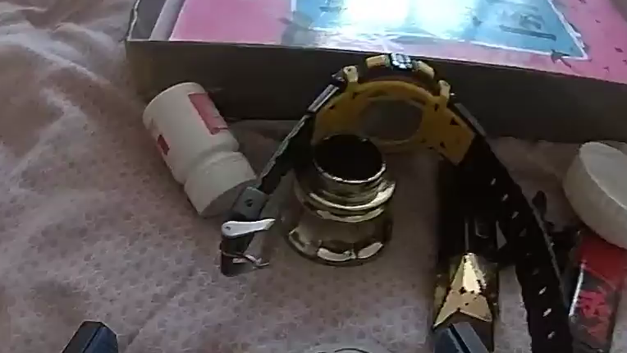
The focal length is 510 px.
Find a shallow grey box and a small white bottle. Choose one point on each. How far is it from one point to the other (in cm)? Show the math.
Shallow grey box: pixel (272, 82), depth ≈ 19.6 cm
Small white bottle: pixel (190, 134), depth ≈ 18.0 cm
Difference across the image ≈ 3.7 cm
Depth difference = 19.6 - 18.0 = 1.6 cm
Straight-line distance = √(difference across the image² + depth difference²) = √(3.7² + 1.6²) = 4.0 cm
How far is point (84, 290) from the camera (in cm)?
15.8
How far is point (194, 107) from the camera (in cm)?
18.4
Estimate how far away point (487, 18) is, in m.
0.26
